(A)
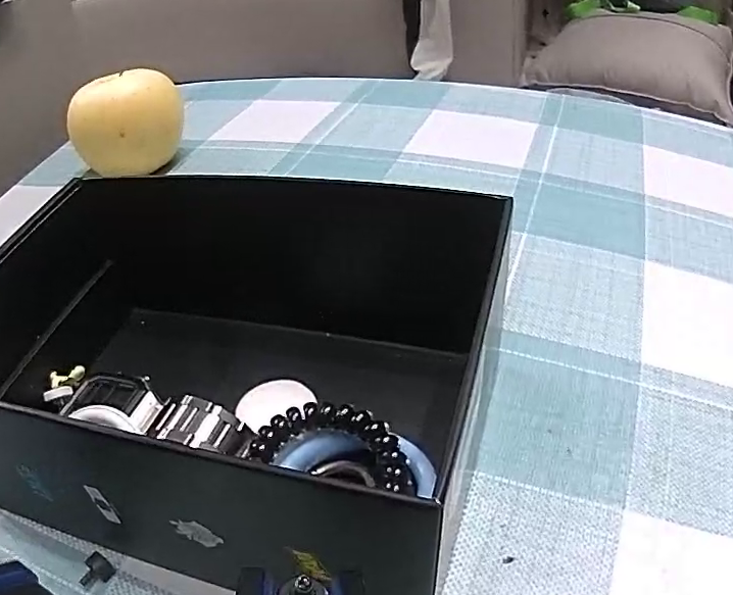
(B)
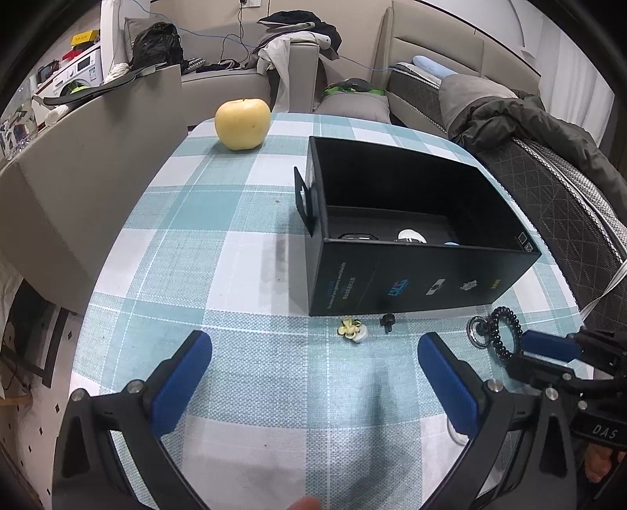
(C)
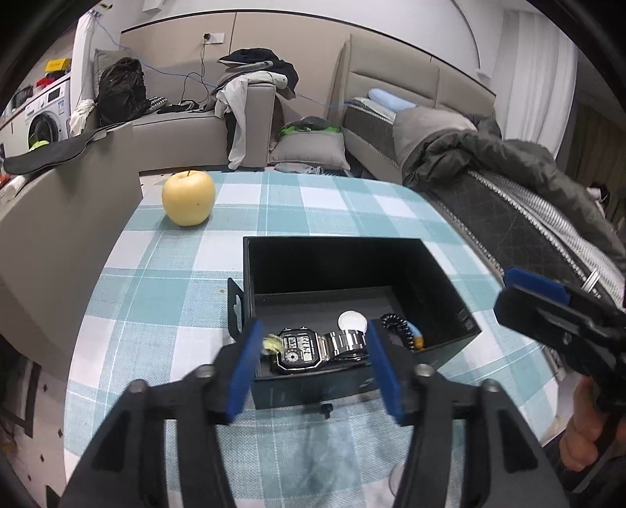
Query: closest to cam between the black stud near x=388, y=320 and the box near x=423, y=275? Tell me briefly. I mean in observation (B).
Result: Going with the box.
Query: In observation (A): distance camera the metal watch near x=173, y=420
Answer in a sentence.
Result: I'd estimate 19.6 centimeters.
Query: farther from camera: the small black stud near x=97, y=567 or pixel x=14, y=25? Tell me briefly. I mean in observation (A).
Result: Probably pixel x=14, y=25.
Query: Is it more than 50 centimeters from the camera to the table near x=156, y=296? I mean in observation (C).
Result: no
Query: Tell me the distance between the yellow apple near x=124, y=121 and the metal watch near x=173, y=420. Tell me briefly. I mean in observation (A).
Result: Roughly 23.0 centimeters.
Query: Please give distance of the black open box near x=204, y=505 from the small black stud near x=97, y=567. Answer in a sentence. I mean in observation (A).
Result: The distance is about 7.3 centimeters.
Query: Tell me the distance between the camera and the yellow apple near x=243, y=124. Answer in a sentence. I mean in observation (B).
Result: The depth is 24.5 centimeters.
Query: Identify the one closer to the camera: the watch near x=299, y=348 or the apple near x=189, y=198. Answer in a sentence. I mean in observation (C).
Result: The watch is closer to the camera.
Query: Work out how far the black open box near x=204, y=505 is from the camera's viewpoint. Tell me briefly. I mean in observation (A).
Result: Roughly 13.6 centimeters.
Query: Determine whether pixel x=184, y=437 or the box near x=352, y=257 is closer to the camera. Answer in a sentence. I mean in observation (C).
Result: That would be pixel x=184, y=437.
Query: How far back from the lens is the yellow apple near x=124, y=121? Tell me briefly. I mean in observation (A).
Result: 35.1 centimeters.
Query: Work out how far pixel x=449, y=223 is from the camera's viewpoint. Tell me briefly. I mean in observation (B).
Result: 23.5 centimeters.
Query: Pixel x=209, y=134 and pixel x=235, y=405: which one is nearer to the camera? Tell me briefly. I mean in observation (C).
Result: Going with pixel x=235, y=405.
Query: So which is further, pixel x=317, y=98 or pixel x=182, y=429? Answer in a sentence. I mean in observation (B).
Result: Pixel x=317, y=98 is deeper.
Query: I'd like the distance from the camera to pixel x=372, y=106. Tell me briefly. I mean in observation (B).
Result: Roughly 117.6 centimeters from the viewpoint.
